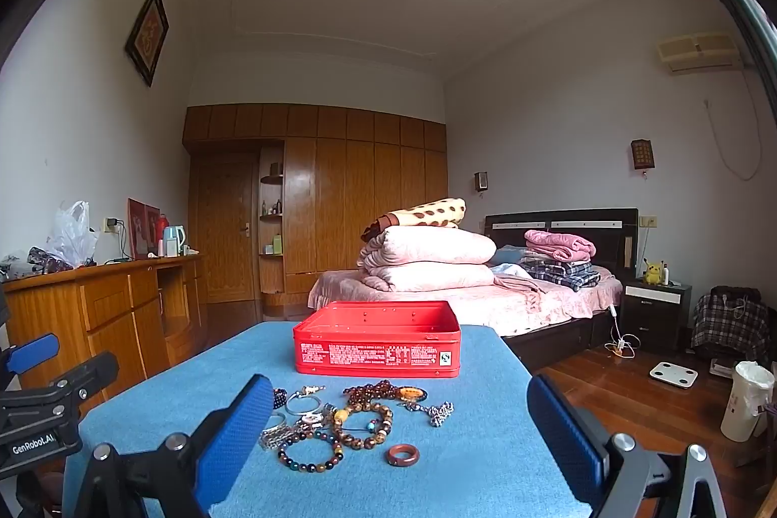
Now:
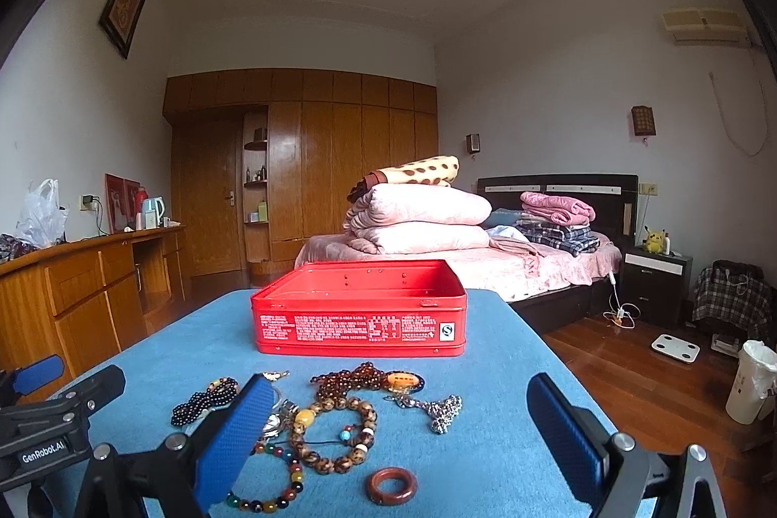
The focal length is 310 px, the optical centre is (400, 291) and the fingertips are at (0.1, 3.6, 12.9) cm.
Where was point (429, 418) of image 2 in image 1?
[429, 417]
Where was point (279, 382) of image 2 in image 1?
[318, 393]
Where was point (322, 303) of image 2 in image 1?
[349, 335]
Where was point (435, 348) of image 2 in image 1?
[436, 371]
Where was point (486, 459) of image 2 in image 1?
[467, 443]
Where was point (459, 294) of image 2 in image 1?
[455, 330]
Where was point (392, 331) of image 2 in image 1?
[403, 357]
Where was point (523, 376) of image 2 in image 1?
[502, 392]
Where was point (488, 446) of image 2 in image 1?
[469, 435]
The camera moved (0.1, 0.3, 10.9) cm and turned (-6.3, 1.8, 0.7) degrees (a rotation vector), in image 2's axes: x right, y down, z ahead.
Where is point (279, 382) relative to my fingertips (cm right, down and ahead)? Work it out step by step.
Same point in image 1: (318, 393)
Lens distortion: too large to triangulate
Depth by eye ~ 28.0 cm
Right of the camera ~ -11.9 cm
Down from the camera ~ 9.0 cm
Offset = (right, down, depth) - fingertips = (-11.9, 9.0, 28.0) - (0.1, 3.6, 12.9) = (-12.0, 5.4, 15.1) cm
Between the fingers? no
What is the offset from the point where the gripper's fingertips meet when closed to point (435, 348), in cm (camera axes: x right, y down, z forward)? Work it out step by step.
Same point in image 1: (436, 371)
Lens distortion: too large to triangulate
Depth by eye ~ 33.0 cm
Right of the camera ~ 3.8 cm
Down from the camera ~ 6.3 cm
Offset = (right, down, depth) - fingertips = (3.8, 6.3, 33.0) - (0.1, 3.6, 12.9) = (3.7, 2.7, 20.1) cm
Between the fingers? no
